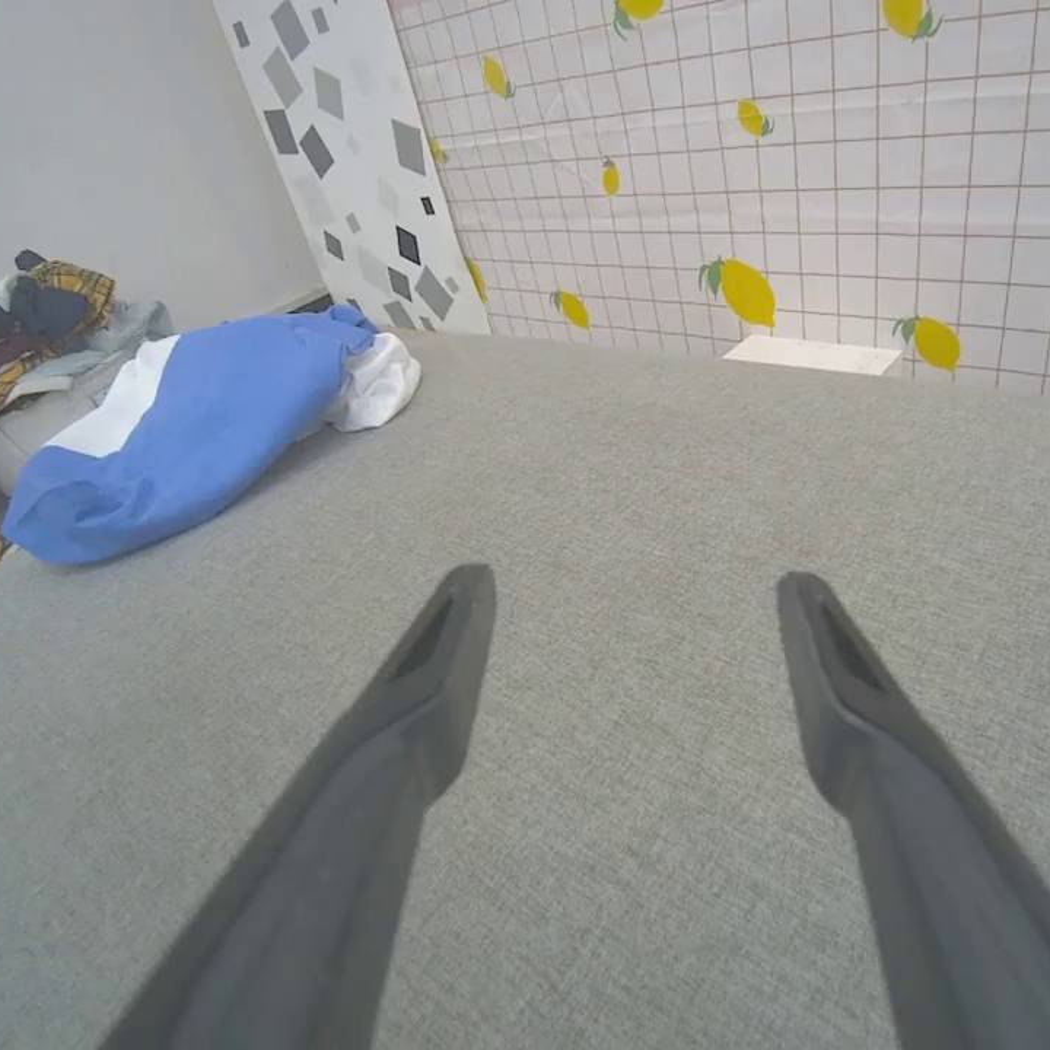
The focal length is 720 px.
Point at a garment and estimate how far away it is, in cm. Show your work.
Location: (223, 388)
Edge pixels: (41, 558), (307, 313)
Span in pixels = sqrt((307 - 41)**2 + (558 - 313)**2) = 362 px
Actual span ~ 21.6 cm
Distance = focal length * actual span / span in pixels = 720 * 21.6 / 362 = 43.0 cm
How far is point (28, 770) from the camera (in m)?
0.286
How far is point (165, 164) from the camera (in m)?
1.718
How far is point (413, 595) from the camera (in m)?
0.306
